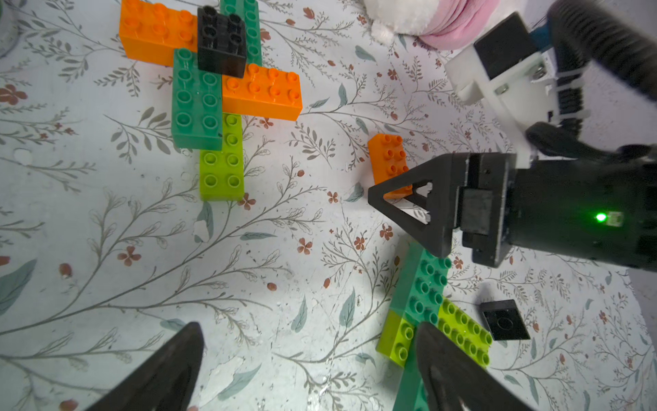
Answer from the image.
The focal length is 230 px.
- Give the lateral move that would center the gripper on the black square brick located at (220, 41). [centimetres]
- 6.6 cm to the left
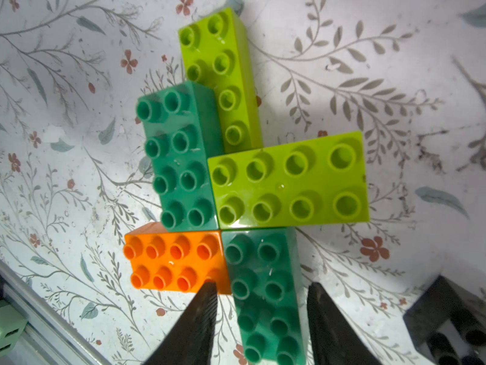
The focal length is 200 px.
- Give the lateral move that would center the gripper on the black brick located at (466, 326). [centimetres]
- 8.7 cm to the right
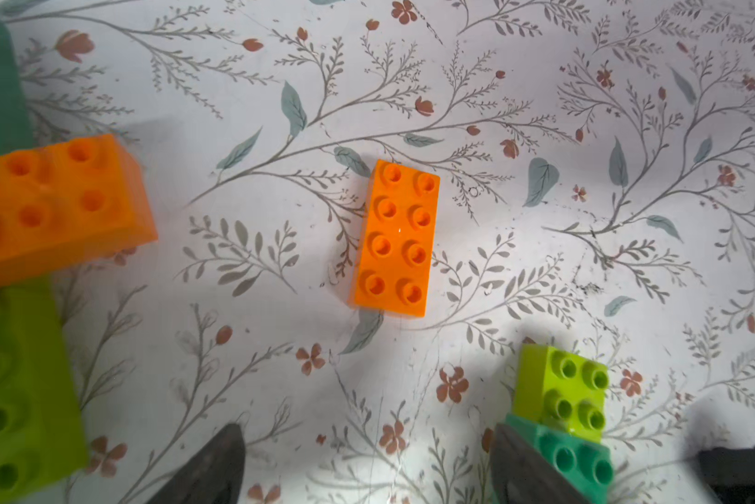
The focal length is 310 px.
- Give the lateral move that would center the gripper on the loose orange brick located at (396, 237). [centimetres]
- 1.1 cm to the right
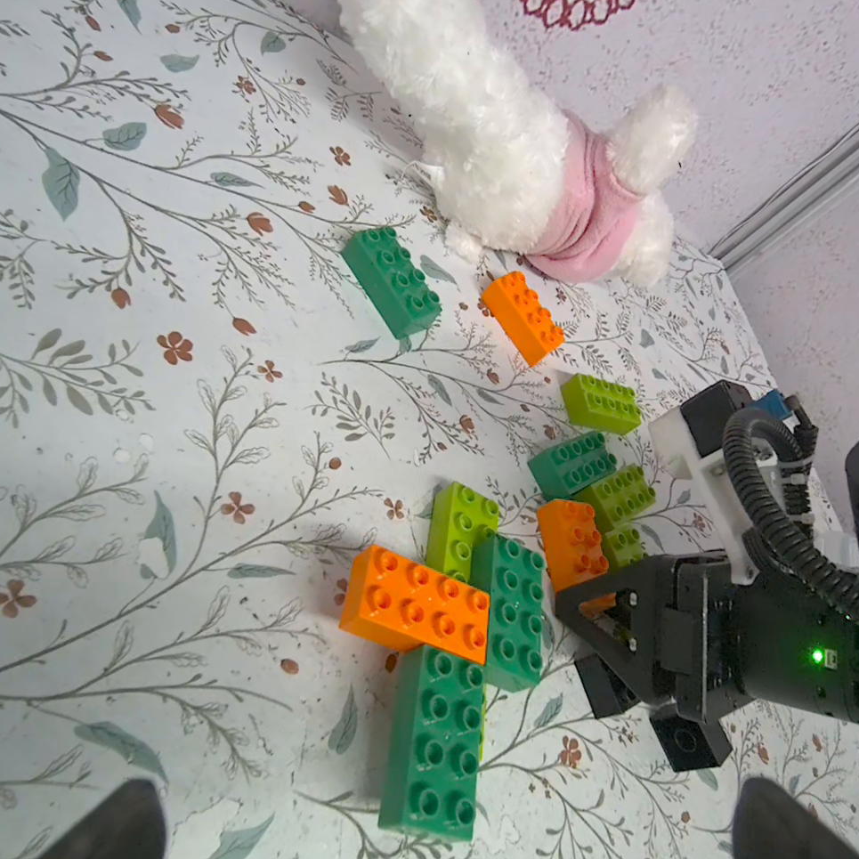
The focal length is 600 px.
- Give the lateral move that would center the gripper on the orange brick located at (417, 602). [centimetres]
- 1.7 cm to the left
